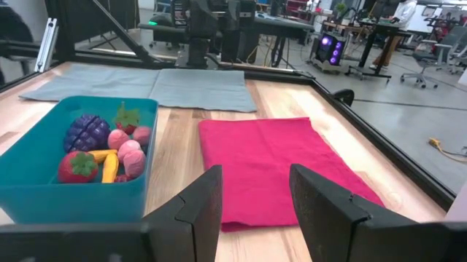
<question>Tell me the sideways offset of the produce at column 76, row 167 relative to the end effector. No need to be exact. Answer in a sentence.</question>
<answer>The off-center distance of the produce at column 76, row 167 from the gripper centerline is 18 cm to the left.</answer>
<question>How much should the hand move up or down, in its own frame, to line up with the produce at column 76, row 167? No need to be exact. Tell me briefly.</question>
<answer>Go 7 cm down.</answer>
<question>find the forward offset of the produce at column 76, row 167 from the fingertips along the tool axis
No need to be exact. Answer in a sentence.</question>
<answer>The forward offset of the produce at column 76, row 167 from the gripper's fingertips along the tool axis is 13 cm.</answer>
